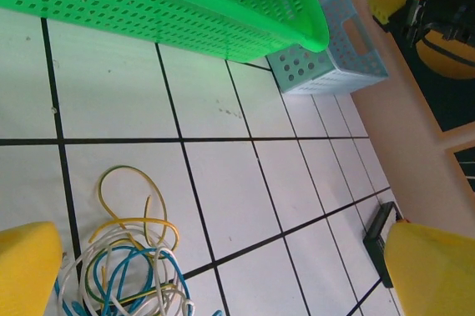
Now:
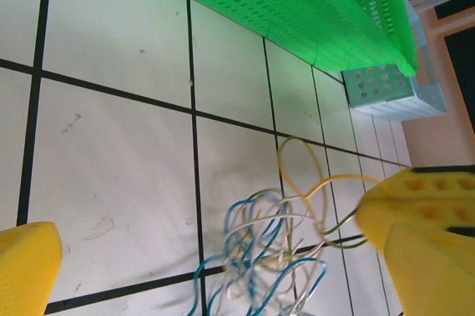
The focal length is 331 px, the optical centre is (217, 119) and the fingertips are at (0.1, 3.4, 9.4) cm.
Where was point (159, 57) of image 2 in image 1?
[4, 90]
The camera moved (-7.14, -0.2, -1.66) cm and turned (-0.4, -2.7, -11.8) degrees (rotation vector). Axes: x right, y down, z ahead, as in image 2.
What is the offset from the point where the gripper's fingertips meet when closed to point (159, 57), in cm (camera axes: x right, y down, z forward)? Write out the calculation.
Match in image 1: (4, 90)
Lens distortion: small
Without the rotation = (4, 90) rotated by (0.4, 2.7, 11.8) degrees = (35, 48)
Parallax in x = 35 − 159 = -124 px
Pixels from centre = 35 − 217 = -182 px
Depth = (focal length × move right − pixels from centre × move ahead) / parallax = (331 × (-7.14) − (-182) × (-1.66)) / (-124) = (-2363.34 − 302.12) / (-124) = -2665.46 / (-124) = 21.5 cm
Right of the camera = (x − centre x) × depth / focal length = (159 − 217) × 21.5 / 331 = -3.8 cm
Down from the camera = (y − centre y) × depth / focal length = (57 − 119) × 21.5 / 331 = -4.0 cm
From the fingertips = (right, down, depth) − fingertips = (-3.8, -4.0, 21.5) − (0.1, 3.4, 9.4) = (-3.9, -7.4, 12.1) cm
Between the fingers? no
